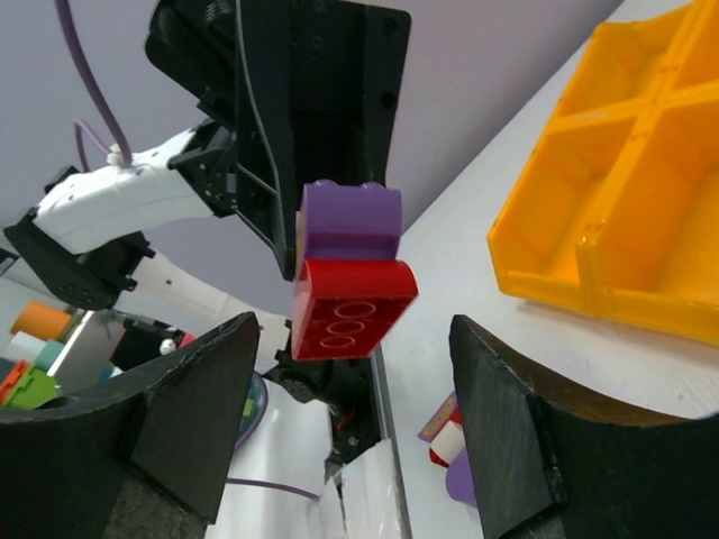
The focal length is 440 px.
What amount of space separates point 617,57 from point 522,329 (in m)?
0.321

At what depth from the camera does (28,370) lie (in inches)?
80.77

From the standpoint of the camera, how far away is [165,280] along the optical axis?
48.9 cm

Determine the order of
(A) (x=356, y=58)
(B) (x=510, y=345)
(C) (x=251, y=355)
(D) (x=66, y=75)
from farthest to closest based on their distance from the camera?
1. (D) (x=66, y=75)
2. (B) (x=510, y=345)
3. (A) (x=356, y=58)
4. (C) (x=251, y=355)

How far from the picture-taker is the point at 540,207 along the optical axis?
1.528 ft

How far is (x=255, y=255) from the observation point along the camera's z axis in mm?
839

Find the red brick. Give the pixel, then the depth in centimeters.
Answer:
(351, 303), 13.0 centimeters

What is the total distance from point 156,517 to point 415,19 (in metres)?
0.706

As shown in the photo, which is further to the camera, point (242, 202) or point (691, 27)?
point (691, 27)

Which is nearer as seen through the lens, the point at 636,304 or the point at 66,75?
the point at 636,304

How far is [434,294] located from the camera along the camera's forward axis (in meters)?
0.620

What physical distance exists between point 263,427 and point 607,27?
0.832 meters

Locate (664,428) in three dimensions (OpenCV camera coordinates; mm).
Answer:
(28, 16, 42)

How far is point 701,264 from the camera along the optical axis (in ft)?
1.123

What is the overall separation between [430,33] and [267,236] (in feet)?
1.931

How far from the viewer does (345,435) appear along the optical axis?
0.599 meters

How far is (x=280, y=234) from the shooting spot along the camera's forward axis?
17.2 cm

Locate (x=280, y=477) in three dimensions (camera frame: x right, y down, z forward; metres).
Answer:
(-0.142, 0.340, 0.708)
